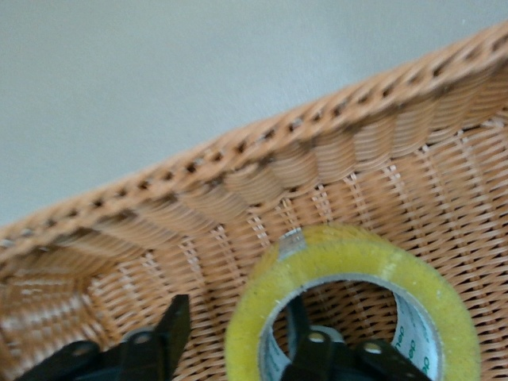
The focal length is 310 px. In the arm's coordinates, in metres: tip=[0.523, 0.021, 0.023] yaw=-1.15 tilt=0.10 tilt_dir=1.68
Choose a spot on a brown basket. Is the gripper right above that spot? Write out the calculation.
Brown basket: pixel (398, 155)
Where the gripper would land: (237, 310)
Gap right in the image ~ 0.089 m
Gap up in the image ~ 0.082 m
Image right, in the arm's axes = (cos(yaw), sin(yaw)) = (cos(-1.15), sin(-1.15)) = (0.408, -0.913)
Image up, in the arm's axes = (-sin(yaw), cos(yaw)) = (0.913, 0.408)
Move = gap right * image right + gap up * image up = 0.089 * (0.408, -0.913) + 0.082 * (0.913, 0.408) = (0.111, -0.048) m
Goal = tip + move = (0.523, 0.021) + (0.111, -0.048) = (0.634, -0.027) m
Length of the move = sqrt(0.111**2 + (-0.048)**2) = 0.121 m
Lined up (within 0.02 m)? 0.121 >= 0.02, so no
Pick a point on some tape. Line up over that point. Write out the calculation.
Tape: pixel (436, 336)
Where the gripper would land: (237, 310)
Gap right in the image ~ 0.091 m
Gap up in the image ~ 0.001 m
Image right, in the arm's axes = (cos(yaw), sin(yaw)) = (cos(-1.15), sin(-1.15)) = (0.408, -0.913)
Image up, in the arm's axes = (-sin(yaw), cos(yaw)) = (0.913, 0.408)
Move = gap right * image right + gap up * image up = 0.091 * (0.408, -0.913) + 0.001 * (0.913, 0.408) = (0.038, -0.083) m
Goal = tip + move = (0.523, 0.021) + (0.038, -0.083) = (0.561, -0.062) m
Length of the move = sqrt(0.038**2 + (-0.083)**2) = 0.091 m
Lined up before the move (within 0.02 m)? 0.091 >= 0.02, so no
